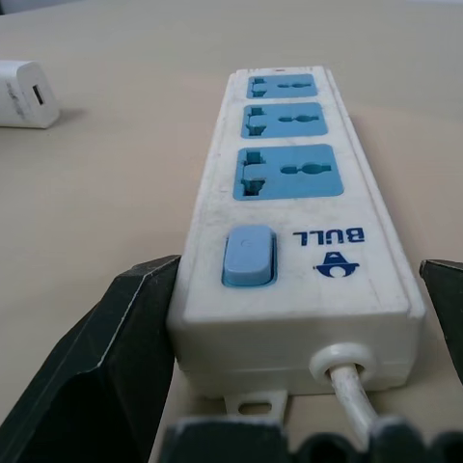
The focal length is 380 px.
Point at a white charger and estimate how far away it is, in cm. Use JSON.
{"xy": [13, 95], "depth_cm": 21.8}
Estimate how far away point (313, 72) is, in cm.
20.1
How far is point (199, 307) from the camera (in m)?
0.080
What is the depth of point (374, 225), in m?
0.099
